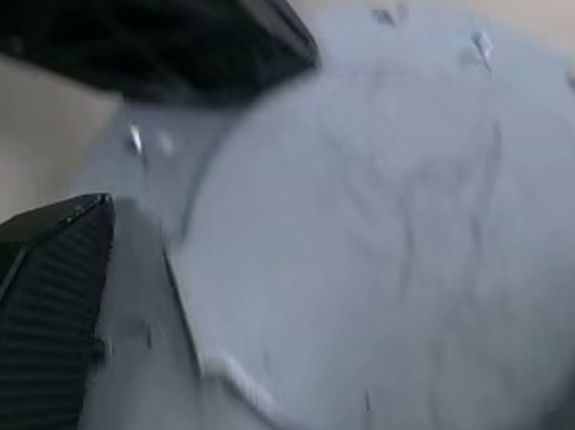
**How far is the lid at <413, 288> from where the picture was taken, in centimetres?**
Roughly 9.3 centimetres.

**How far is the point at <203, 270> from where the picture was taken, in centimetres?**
Roughly 9.6 centimetres.

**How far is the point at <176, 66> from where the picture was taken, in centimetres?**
Roughly 10.5 centimetres.

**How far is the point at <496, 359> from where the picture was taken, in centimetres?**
Roughly 8.9 centimetres.

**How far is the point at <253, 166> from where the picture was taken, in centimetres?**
Roughly 10.6 centimetres.

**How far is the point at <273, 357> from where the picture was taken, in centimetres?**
Roughly 8.9 centimetres.

